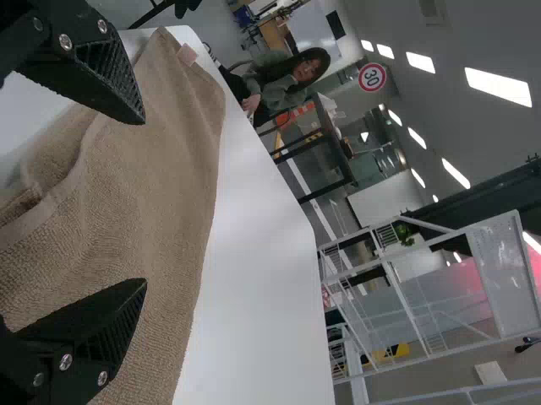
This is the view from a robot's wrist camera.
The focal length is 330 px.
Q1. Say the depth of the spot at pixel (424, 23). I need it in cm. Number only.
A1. 430.4

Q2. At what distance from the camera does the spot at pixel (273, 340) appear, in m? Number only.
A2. 0.428

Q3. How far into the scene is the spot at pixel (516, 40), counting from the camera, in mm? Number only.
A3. 3226

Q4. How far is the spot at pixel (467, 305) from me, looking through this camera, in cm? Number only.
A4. 208.3

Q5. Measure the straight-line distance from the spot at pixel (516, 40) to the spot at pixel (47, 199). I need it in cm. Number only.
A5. 422.5

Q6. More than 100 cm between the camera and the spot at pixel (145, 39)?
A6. No

